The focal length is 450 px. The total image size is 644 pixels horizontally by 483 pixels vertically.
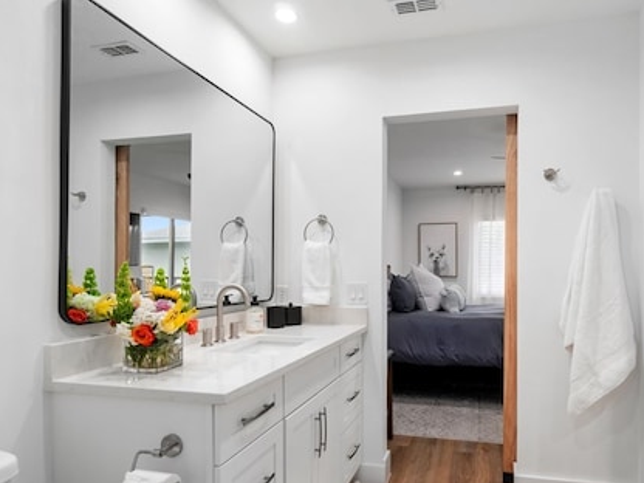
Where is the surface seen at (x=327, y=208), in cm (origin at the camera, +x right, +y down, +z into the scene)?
(5, -19, 265)

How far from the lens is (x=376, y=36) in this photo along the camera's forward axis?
8.33 feet

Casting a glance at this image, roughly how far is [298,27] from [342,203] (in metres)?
0.96

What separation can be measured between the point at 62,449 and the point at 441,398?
3.20 meters

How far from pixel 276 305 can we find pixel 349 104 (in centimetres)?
124

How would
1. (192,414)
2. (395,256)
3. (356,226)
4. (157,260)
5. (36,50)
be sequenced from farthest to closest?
1. (395,256)
2. (356,226)
3. (157,260)
4. (36,50)
5. (192,414)

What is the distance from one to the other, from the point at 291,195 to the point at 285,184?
3.0 inches

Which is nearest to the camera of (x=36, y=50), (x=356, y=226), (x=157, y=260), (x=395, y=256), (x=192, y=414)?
(x=192, y=414)

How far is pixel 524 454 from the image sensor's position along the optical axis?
2199 mm

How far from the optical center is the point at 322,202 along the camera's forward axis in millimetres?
2666

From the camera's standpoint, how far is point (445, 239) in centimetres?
664

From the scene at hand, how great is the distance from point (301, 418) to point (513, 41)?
2.18 meters

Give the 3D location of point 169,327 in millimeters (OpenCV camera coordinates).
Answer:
(-473, 276, 1482)

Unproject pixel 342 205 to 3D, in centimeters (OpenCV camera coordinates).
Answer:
(13, -21, 262)

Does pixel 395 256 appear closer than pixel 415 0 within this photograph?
No

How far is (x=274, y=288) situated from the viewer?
272cm

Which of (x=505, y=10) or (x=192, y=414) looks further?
(x=505, y=10)

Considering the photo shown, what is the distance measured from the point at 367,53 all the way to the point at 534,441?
2.35 m

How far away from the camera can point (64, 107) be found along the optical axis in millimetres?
1529

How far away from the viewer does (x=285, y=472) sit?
1.55 meters

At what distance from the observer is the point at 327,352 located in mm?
1984

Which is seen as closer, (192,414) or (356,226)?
(192,414)

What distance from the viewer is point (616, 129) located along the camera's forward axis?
2134mm
